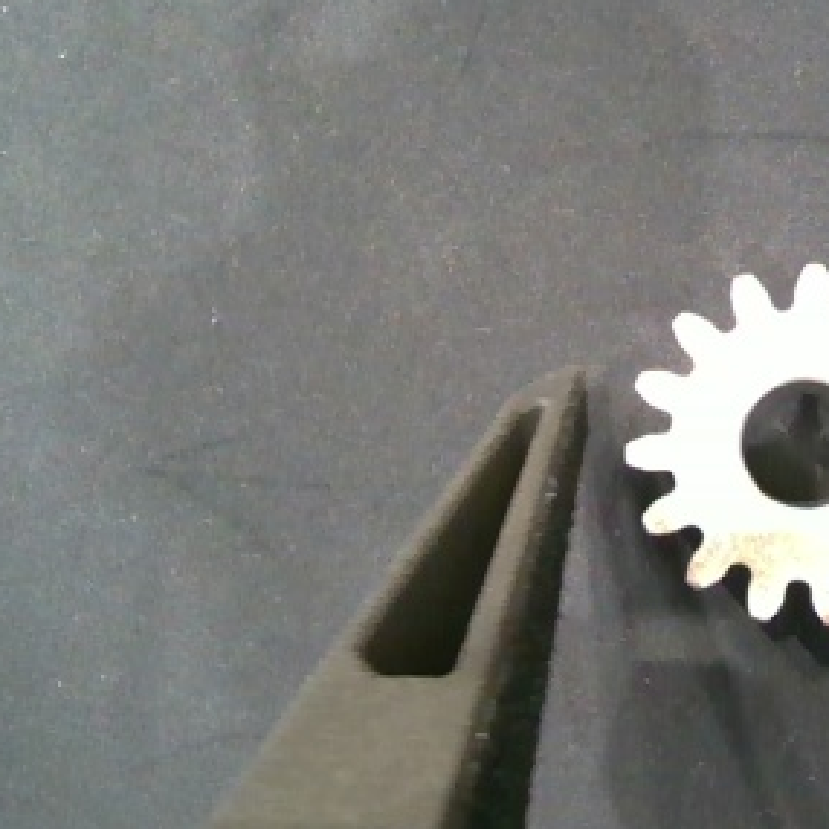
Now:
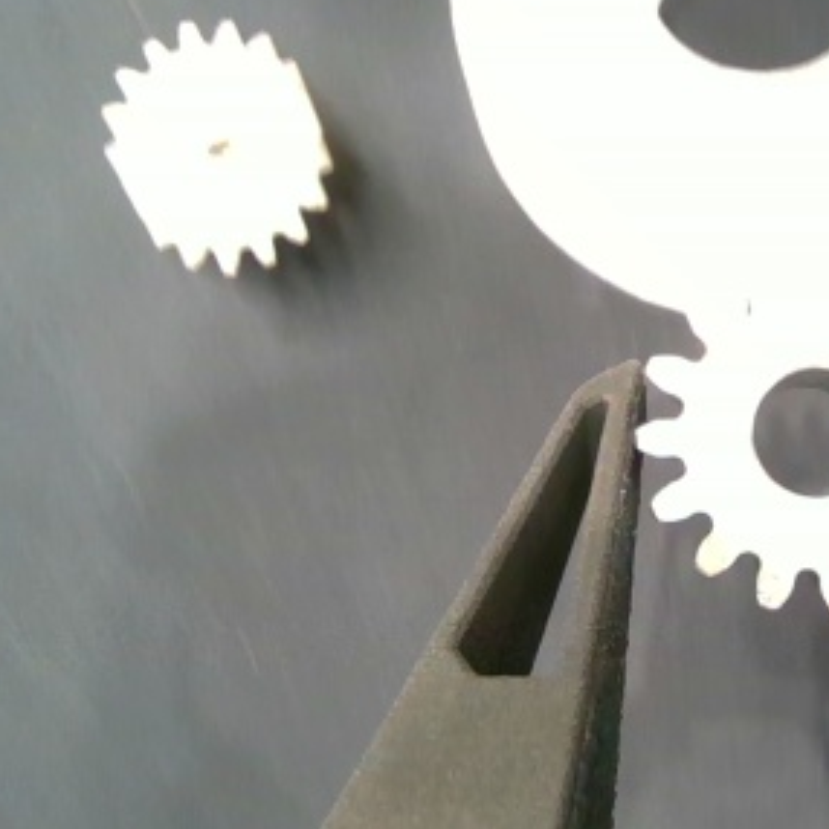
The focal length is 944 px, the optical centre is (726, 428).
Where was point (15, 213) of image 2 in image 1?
out of view
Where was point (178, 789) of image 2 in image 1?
[81, 502]
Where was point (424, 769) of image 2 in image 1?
on the gripper
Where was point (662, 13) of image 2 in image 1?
out of view
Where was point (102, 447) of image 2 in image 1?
out of view
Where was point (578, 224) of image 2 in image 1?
out of view
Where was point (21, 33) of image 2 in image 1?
out of view
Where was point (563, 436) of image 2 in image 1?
on the gripper
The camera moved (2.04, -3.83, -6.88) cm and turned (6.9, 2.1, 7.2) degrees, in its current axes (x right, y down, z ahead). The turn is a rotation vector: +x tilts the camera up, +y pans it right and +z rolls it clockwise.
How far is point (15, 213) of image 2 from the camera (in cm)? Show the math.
Match in image 1: out of view, so can't triangulate
Depth by eye ≈ 21.9 cm
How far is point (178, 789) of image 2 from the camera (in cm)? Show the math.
Match in image 1: (81, 502)
Lens distortion: small
Corrected for the turn = (81, 502) rotated by (-6.9, -2.1, -7.2) degrees = (36, 709)
Disparity in x = 36 - 178 = -142 px
Pixels from centre = 36 - 726 = -690 px
Depth = (focal length · move right - pixels from centre · move ahead) / disparity = (944 · 2.04 - (-690) · (-6.88)) / (-142) = (1925.76 - 4747.2) / (-142) = -2821.44 / (-142) = 19.9 cm
